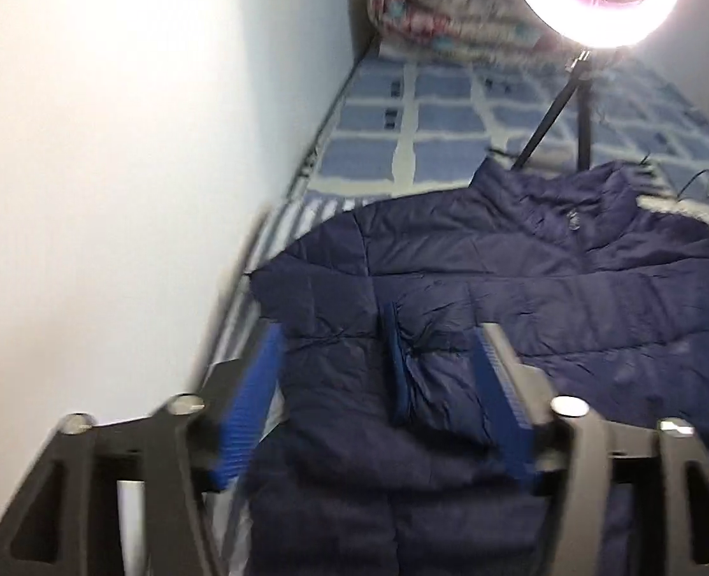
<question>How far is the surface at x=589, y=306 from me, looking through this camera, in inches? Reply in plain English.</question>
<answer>The surface at x=589, y=306 sits 13 in from the camera.</answer>
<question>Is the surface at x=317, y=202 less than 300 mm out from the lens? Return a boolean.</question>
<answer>False</answer>
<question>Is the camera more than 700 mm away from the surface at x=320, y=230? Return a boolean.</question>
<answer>False</answer>
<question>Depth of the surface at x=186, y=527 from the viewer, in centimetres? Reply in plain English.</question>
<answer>The camera is separated from the surface at x=186, y=527 by 5 cm.</answer>
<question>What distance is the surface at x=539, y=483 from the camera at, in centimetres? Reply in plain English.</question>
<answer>The surface at x=539, y=483 sits 6 cm from the camera.</answer>
